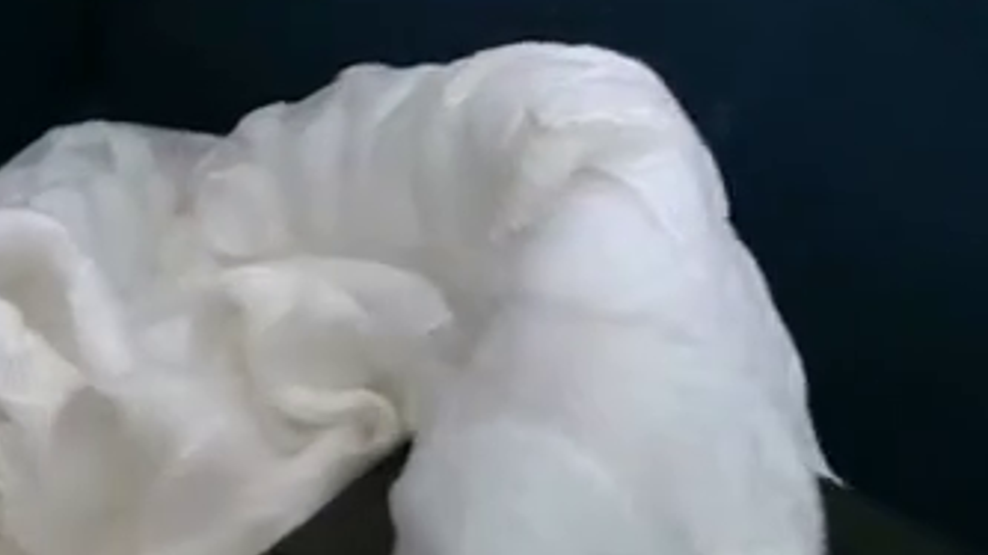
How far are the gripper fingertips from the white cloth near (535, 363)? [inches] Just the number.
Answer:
1.5
